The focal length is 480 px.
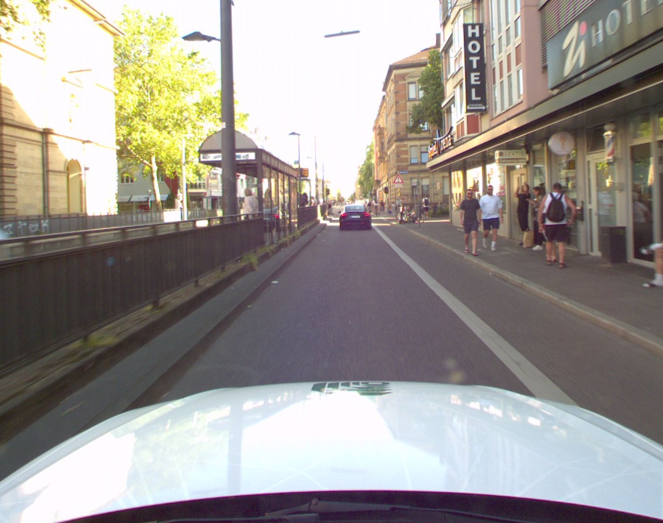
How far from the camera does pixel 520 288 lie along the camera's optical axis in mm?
8522

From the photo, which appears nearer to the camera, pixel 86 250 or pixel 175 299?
pixel 86 250

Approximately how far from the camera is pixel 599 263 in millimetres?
9801

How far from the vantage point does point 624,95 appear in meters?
7.30

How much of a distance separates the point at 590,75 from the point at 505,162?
20.3 feet

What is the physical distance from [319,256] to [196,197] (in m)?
58.7

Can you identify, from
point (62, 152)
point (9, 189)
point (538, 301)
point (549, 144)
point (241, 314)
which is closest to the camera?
point (241, 314)

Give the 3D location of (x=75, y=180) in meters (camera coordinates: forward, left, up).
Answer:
(33.18, 17.70, 5.63)

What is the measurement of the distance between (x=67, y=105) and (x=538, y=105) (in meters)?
31.2

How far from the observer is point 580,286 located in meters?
7.84

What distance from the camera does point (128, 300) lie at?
482 cm

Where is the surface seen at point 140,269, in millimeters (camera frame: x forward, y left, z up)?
(5126, 1995, -62)

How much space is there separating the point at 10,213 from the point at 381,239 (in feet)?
68.8

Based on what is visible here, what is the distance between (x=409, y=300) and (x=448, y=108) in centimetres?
2034

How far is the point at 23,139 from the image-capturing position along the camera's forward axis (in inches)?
1082

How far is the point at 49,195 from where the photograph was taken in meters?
29.7

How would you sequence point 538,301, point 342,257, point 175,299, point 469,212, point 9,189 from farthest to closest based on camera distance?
point 9,189 → point 342,257 → point 469,212 → point 538,301 → point 175,299

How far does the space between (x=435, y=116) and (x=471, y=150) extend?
72.3 feet

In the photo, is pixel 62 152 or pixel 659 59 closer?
pixel 659 59

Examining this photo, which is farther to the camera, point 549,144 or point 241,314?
point 549,144

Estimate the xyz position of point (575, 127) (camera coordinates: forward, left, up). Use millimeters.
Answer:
(10841, -5789, 3144)

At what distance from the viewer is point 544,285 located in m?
8.15

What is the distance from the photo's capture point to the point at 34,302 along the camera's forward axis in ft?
11.4
